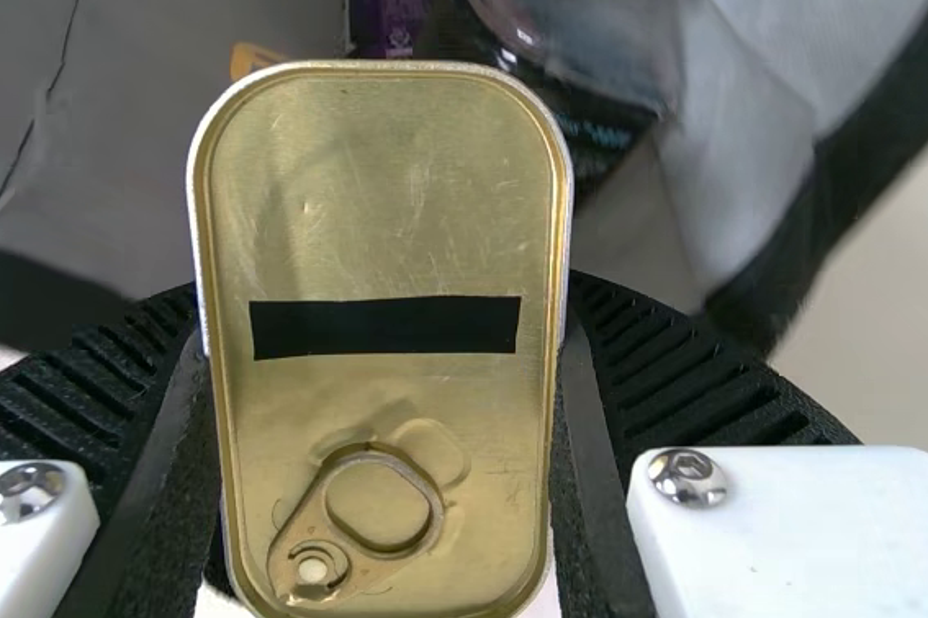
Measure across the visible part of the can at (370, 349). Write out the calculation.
Real size ≈ 5.1 cm
Opposite edges: (207, 349), (557, 349)
Size in the image = 557 − 207 = 350 px
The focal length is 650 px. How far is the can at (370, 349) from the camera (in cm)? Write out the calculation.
Distance = focal length × real size ÷ size in the image = 650 × 5.1 ÷ 350 = 9.5 cm
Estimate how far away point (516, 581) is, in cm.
10.5
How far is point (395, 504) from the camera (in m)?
0.100
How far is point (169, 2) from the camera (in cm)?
35.6
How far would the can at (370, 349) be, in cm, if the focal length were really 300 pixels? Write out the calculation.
Distance = focal length × real size ÷ size in the image = 300 × 5.1 ÷ 350 = 4.4 cm
